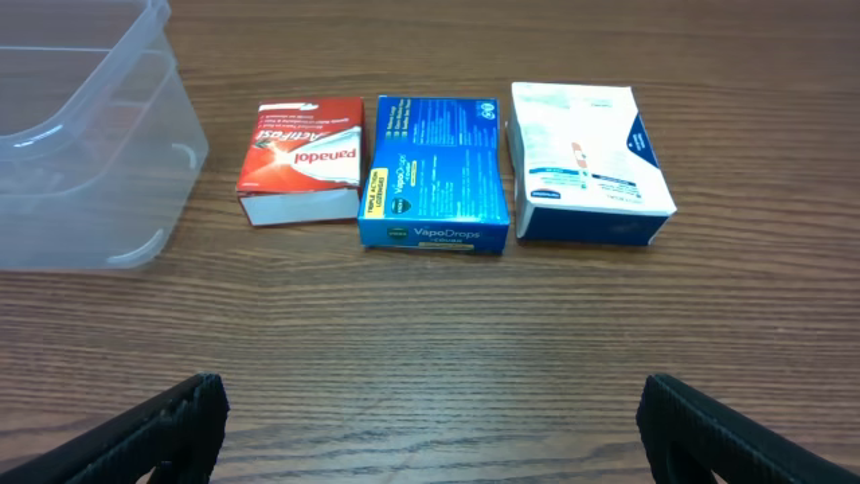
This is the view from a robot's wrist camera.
To protect a centred gripper from the container @ (105,148), on which side should a bumper pad go, right or left? left
Of the left or right border of the picture, which does the container @ (105,148) sit away from? right
